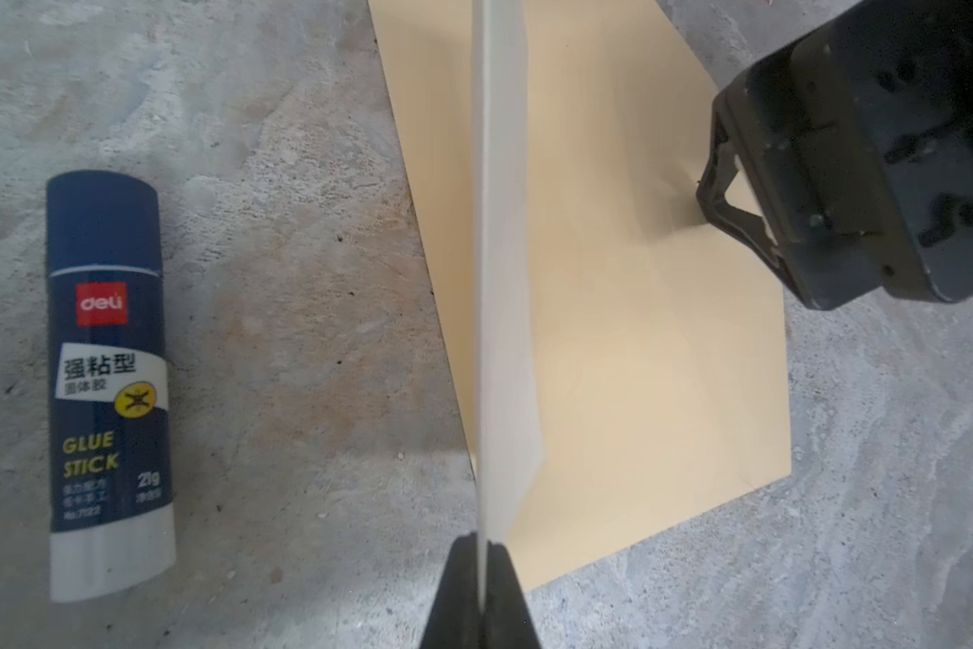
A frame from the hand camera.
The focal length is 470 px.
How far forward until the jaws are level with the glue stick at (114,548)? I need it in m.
0.012 m.
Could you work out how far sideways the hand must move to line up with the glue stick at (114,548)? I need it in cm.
Left 8.2 cm.
